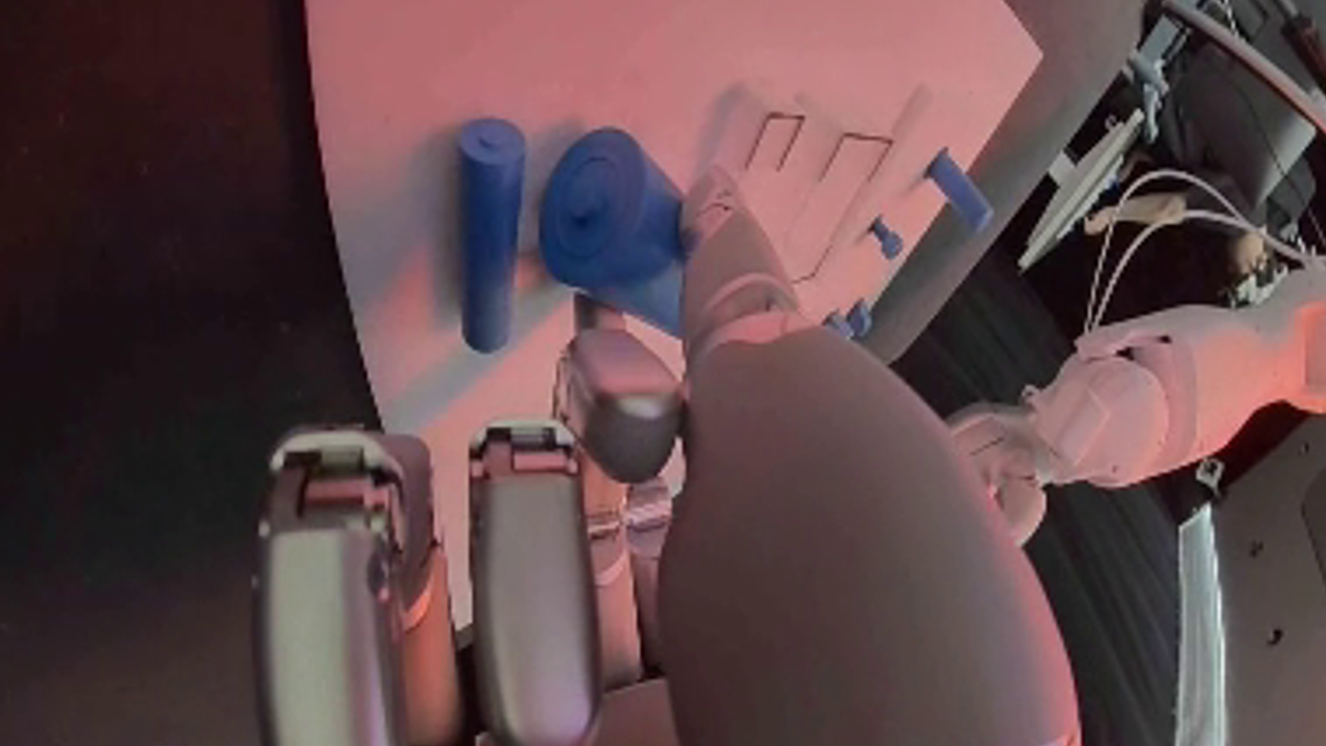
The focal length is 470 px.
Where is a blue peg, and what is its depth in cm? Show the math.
Pixel: (488, 236)
Endpoints: (491, 120), (491, 351)
Span in pixels = 351 - 120 = 231 px
True span: about 4.9 cm
Distance from the camera = focal length * true span / span in pixels = 470 * 4.9 / 231 = 10.0 cm
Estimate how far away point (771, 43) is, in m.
0.12
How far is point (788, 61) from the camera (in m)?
0.13
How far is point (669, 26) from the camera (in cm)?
10.0
